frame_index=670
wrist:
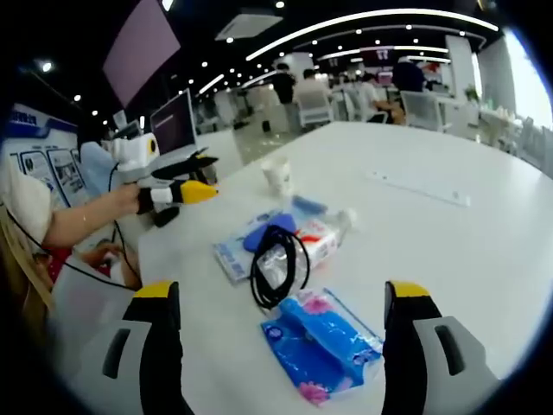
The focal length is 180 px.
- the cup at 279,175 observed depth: 42.2 centimeters
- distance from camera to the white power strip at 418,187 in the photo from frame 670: 33.2 centimeters
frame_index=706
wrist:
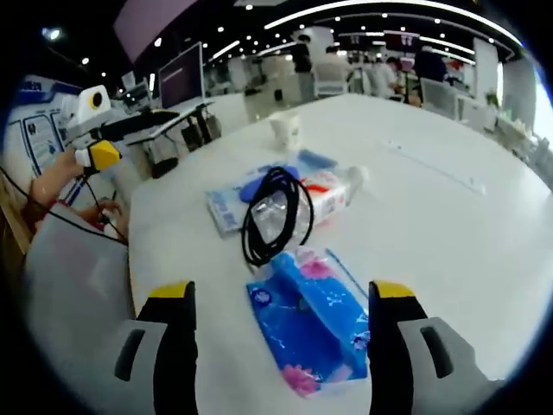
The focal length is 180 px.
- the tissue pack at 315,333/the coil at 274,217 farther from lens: The coil
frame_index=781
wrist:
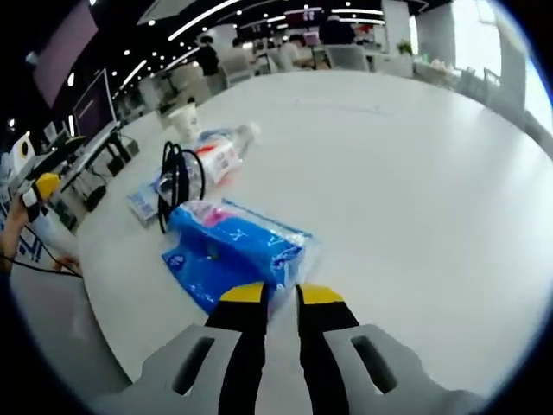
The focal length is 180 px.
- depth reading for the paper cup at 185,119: 34.2 centimeters
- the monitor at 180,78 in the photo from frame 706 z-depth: 51.3 centimeters
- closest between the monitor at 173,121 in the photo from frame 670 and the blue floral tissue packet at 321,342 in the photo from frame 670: The blue floral tissue packet
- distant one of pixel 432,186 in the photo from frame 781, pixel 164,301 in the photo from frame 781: Pixel 432,186 in the photo from frame 781
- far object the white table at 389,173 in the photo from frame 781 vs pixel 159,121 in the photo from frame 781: Pixel 159,121 in the photo from frame 781
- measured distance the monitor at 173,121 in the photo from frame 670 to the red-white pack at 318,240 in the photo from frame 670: 71.7 centimeters
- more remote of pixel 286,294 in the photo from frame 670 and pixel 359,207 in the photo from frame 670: Pixel 359,207 in the photo from frame 670
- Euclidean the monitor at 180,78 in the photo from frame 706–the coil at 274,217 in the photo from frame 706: 69.2 centimeters
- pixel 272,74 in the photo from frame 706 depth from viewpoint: 422.6 centimeters
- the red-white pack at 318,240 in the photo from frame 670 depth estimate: 24.2 centimeters
